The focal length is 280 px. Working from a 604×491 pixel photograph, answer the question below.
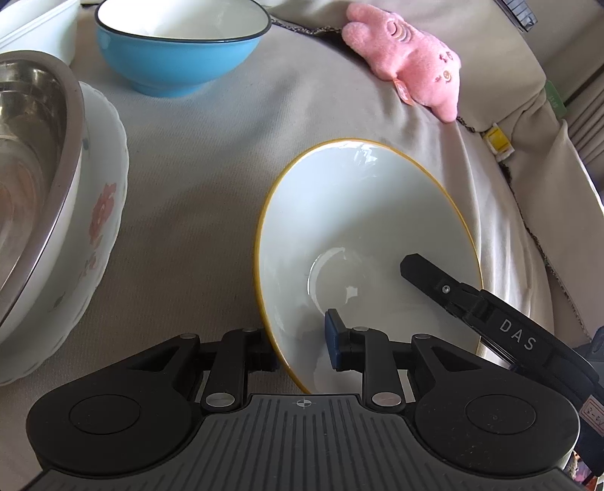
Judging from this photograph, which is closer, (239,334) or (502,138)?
(239,334)

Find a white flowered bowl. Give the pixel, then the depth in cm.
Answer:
(102, 227), 10.5 cm

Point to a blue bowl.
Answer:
(181,45)

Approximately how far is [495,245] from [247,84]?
36.9 centimetres

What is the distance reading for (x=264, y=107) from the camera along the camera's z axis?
220 millimetres

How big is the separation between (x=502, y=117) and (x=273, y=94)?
0.626m

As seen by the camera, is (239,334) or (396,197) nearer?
(239,334)

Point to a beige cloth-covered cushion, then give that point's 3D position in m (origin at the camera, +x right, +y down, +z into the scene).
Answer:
(196, 181), at (-0.068, -0.043, 0.169)

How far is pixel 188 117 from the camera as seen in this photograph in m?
0.184

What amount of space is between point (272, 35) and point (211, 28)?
13.2 cm

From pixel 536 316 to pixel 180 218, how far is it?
526 mm

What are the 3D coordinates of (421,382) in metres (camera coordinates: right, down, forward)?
(0.037, 0.041, 0.075)

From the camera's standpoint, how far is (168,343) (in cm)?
8.6

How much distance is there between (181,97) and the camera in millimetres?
187

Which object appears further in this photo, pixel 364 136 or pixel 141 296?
pixel 364 136

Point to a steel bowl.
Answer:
(34, 151)

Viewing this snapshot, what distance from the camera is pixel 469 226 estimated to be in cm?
28.4

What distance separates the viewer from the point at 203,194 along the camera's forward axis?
0.168 meters

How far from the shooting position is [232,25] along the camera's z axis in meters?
0.180

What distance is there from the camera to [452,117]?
39.9 centimetres

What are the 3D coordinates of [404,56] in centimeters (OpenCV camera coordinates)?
(15.2, -28.7, 32.9)
